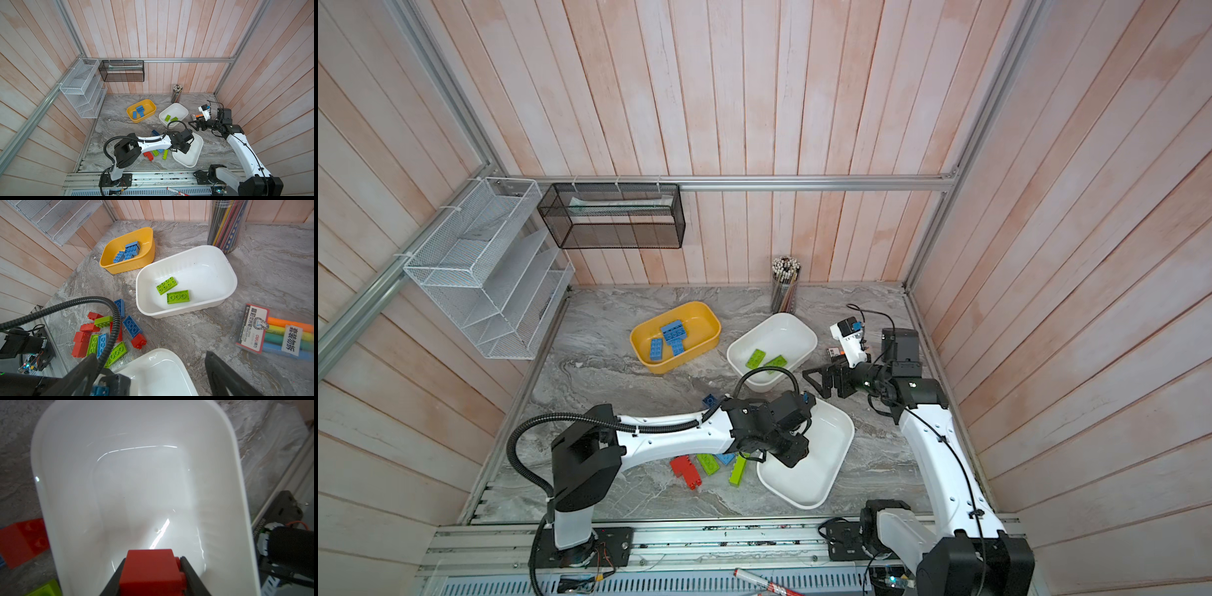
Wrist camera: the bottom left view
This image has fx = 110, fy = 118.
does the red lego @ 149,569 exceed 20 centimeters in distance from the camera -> no
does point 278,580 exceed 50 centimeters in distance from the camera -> no
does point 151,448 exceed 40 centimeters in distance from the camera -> no
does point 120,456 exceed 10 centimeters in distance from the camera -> yes
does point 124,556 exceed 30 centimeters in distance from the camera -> no
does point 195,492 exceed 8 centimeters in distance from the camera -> yes
